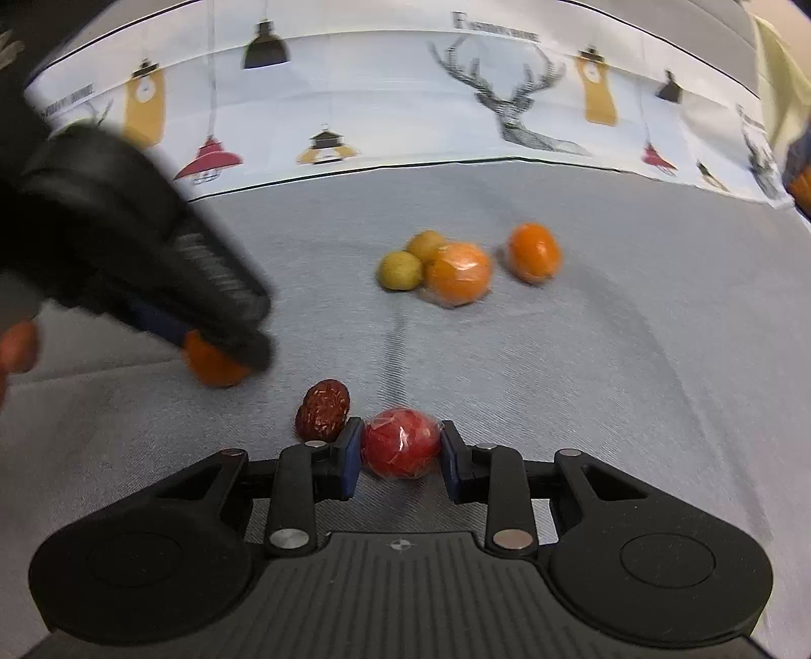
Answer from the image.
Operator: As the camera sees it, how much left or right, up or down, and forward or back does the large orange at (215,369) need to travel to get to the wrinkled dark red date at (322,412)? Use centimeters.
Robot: right 5 cm, down 2 cm and forward 0 cm
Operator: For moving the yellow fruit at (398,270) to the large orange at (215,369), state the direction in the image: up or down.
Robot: down
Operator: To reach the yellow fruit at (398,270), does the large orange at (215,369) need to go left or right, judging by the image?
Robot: right
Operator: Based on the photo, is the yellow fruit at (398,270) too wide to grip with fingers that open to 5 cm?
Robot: no
